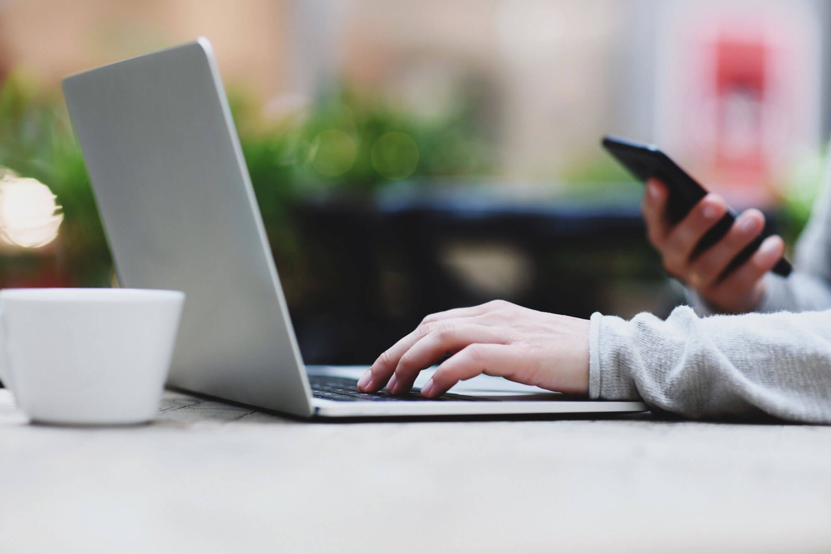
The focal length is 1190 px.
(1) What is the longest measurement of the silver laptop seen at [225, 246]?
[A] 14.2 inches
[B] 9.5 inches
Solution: B
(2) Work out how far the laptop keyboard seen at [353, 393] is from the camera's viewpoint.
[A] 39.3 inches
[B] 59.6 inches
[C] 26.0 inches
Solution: C
